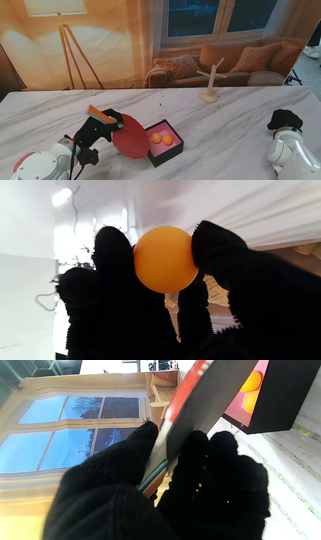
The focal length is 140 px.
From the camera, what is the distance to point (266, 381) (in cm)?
16.5

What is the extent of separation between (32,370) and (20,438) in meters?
2.74

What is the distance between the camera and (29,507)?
45.7 cm

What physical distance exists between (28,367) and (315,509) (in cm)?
359.3

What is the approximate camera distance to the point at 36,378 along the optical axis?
2.915 feet

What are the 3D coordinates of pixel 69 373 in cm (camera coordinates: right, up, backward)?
(-209.2, 181.6, -313.2)

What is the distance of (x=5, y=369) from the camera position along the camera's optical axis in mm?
2052

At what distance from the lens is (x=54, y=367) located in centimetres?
288.9

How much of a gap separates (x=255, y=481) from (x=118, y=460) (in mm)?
84

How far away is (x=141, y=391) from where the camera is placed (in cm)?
97.3

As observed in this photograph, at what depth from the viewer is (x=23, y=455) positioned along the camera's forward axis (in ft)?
1.92

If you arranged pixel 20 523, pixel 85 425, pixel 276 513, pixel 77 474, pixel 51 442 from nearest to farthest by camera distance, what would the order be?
pixel 77 474 < pixel 276 513 < pixel 20 523 < pixel 51 442 < pixel 85 425

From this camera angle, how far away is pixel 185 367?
0.64 meters

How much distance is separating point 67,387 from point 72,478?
3.729ft

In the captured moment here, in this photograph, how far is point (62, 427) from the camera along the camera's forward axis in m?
0.70

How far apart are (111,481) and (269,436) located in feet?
0.95

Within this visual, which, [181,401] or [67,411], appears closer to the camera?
[181,401]

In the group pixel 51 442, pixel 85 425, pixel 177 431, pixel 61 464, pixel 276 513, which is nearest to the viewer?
pixel 177 431

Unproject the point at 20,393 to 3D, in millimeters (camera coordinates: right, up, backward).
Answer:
(-870, 359, -839)

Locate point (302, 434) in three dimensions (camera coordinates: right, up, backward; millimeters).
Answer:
(204, 24, -192)

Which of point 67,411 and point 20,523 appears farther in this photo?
point 67,411

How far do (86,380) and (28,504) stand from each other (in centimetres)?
84.7

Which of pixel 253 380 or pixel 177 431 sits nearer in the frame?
pixel 177 431
